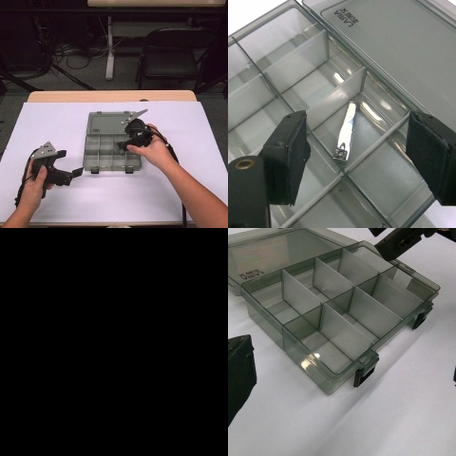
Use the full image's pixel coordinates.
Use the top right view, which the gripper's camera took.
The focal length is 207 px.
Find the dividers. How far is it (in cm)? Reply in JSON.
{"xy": [234, 111], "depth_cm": 16.8}
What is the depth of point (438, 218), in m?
0.159
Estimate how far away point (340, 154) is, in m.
0.172
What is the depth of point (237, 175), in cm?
6.1
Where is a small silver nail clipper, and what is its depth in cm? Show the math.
Position in the image: (346, 130)
Endpoints: (340, 159), (354, 103)
Apparent size = sqrt((354 - 340)**2 + (159 - 103)**2) = 58 px
True size ~ 5.2 cm
Depth = focal length * true size / apparent size = 207 * 5.2 / 58 = 18.6 cm
